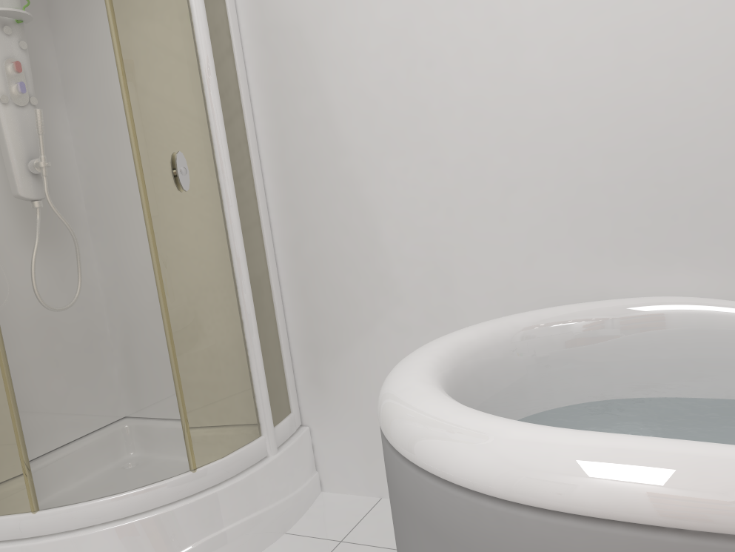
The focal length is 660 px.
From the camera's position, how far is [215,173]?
1905mm

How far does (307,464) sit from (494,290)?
0.88 metres

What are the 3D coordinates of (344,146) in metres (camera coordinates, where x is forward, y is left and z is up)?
(2.00, 0.07, 0.39)

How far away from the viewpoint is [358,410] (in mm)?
2144

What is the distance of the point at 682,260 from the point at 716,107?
0.37m

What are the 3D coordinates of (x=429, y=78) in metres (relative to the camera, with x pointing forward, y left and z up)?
(1.84, -0.17, 0.55)

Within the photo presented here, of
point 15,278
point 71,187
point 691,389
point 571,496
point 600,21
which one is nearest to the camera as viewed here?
point 571,496

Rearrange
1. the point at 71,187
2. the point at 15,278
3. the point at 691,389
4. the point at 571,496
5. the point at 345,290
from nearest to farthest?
the point at 571,496 → the point at 691,389 → the point at 345,290 → the point at 15,278 → the point at 71,187

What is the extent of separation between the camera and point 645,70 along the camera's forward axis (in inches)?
62.6

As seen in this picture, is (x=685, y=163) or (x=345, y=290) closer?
(x=685, y=163)

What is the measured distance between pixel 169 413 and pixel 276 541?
0.78 metres

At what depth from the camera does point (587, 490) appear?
0.77 meters

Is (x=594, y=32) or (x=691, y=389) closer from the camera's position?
(x=691, y=389)

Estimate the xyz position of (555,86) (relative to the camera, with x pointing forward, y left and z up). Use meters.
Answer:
(1.69, -0.48, 0.49)

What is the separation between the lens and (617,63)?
162 cm

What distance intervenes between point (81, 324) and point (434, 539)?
195 centimetres

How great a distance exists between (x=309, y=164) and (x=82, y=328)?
1.15 m

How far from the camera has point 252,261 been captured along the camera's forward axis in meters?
2.04

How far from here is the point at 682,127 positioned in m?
1.57

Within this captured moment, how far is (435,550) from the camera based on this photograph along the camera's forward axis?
97 centimetres

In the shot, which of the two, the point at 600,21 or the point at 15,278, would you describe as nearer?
the point at 600,21

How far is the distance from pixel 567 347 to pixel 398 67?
0.91 meters

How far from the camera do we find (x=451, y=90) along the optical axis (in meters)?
1.82
